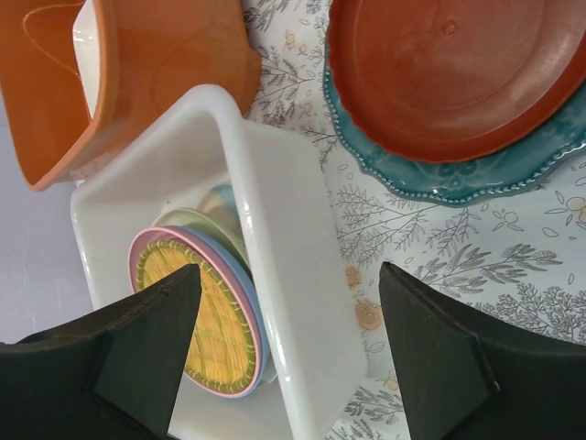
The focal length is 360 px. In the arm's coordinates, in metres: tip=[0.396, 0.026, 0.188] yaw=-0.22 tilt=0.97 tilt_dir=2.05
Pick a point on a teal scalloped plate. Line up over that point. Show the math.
Teal scalloped plate: pixel (511, 171)
Spot straight below the gripper: (449, 217)
Gap right in the picture ~ 0.043 m
Gap up in the picture ~ 0.037 m
Picture right, in the arm's axes = (cos(yaw), sin(yaw)) = (cos(-0.22), sin(-0.22)) = (0.976, -0.218)
Picture up, in the arm's axes = (-sin(yaw), cos(yaw)) = (0.218, 0.976)
Move = gap right * picture right + gap up * picture up = 0.043 * (0.976, -0.218) + 0.037 * (0.218, 0.976) = (0.050, 0.027) m
Goal = tip + move = (0.396, 0.026) + (0.050, 0.027) = (0.446, 0.053) m
Length of the move = sqrt(0.050**2 + 0.027**2) = 0.057 m
Lined up to begin with (within 0.02 m)? 0.057 >= 0.02, so no
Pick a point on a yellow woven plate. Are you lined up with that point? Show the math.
Yellow woven plate: pixel (221, 362)
Spot straight below the gripper: (449, 217)
Gap right in the picture ~ -0.200 m
Gap up in the picture ~ -0.173 m
Picture right, in the arm's axes = (cos(yaw), sin(yaw)) = (cos(-0.22), sin(-0.22)) = (0.976, -0.218)
Picture up, in the arm's axes = (-sin(yaw), cos(yaw)) = (0.218, 0.976)
Move = gap right * picture right + gap up * picture up = -0.200 * (0.976, -0.218) + (-0.173) * (0.218, 0.976) = (-0.233, -0.125) m
Goal = tip + move = (0.396, 0.026) + (-0.233, -0.125) = (0.163, -0.099) m
Length of the move = sqrt((-0.233)**2 + (-0.125)**2) = 0.264 m
Lined up (within 0.02 m)? 0.264 >= 0.02, so no
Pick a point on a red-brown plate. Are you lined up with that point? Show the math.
Red-brown plate: pixel (442, 80)
Spot straight below the gripper: (449, 217)
Gap right in the picture ~ -0.005 m
Gap up in the picture ~ 0.097 m
Picture right, in the arm's axes = (cos(yaw), sin(yaw)) = (cos(-0.22), sin(-0.22)) = (0.976, -0.218)
Picture up, in the arm's axes = (-sin(yaw), cos(yaw)) = (0.218, 0.976)
Move = gap right * picture right + gap up * picture up = -0.005 * (0.976, -0.218) + 0.097 * (0.218, 0.976) = (0.016, 0.096) m
Goal = tip + move = (0.396, 0.026) + (0.016, 0.096) = (0.412, 0.122) m
Length of the move = sqrt(0.016**2 + 0.096**2) = 0.097 m
Lined up (within 0.02 m)? 0.097 >= 0.02, so no
